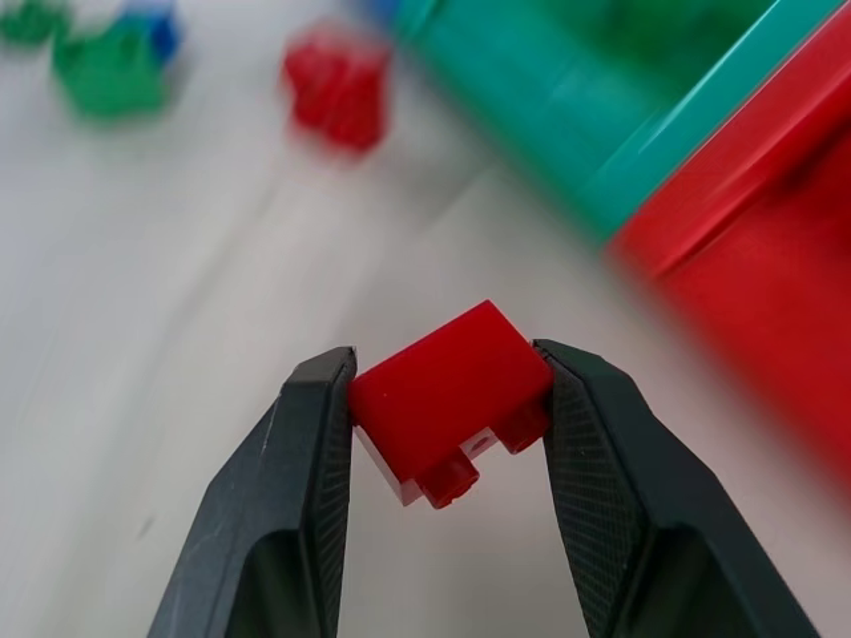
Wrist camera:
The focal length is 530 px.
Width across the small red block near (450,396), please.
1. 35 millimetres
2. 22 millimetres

2

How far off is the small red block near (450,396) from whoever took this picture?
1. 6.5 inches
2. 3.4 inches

2

